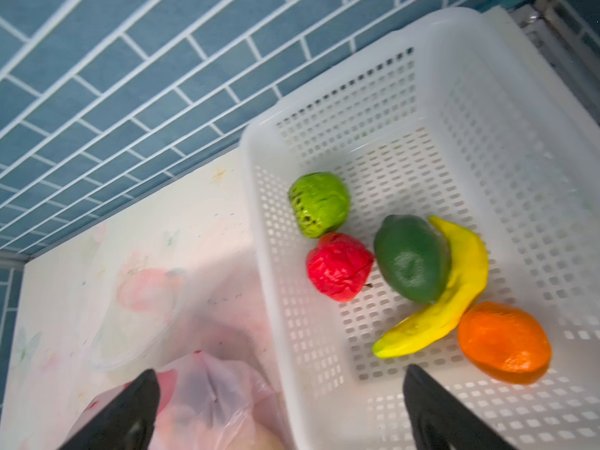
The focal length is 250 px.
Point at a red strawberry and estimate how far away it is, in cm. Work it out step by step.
Position in the image: (339, 267)
Edge pixels: (320, 292), (356, 240)
Span in pixels = √((356 - 320)² + (292 - 240)²) = 63 px
Actual span ≈ 6.7 cm
Distance from the camera = focal length · actual span / span in pixels = 250 · 6.7 / 63 = 26.6 cm
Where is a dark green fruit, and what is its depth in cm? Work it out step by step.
Position in the image: (412, 258)
Edge pixels: (394, 290), (430, 224)
Span in pixels = √((430 - 394)² + (290 - 224)²) = 75 px
Actual span ≈ 7.1 cm
Distance from the camera = focal length · actual span / span in pixels = 250 · 7.1 / 75 = 23.7 cm
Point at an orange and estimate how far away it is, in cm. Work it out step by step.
Position in the image: (503, 342)
Edge pixels: (491, 376), (518, 308)
Span in pixels = √((518 - 491)² + (376 - 308)²) = 73 px
Actual span ≈ 5.8 cm
Distance from the camera = focal length · actual span / span in pixels = 250 · 5.8 / 73 = 19.9 cm
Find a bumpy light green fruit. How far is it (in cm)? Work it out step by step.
Position in the image: (319, 204)
Edge pixels: (294, 213), (348, 192)
Span in pixels = √((348 - 294)² + (213 - 192)²) = 58 px
Actual span ≈ 6.9 cm
Distance from the camera = focal length · actual span / span in pixels = 250 · 6.9 / 58 = 29.7 cm
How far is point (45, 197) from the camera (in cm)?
53.5
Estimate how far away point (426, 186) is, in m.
0.311
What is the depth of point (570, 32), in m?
0.323
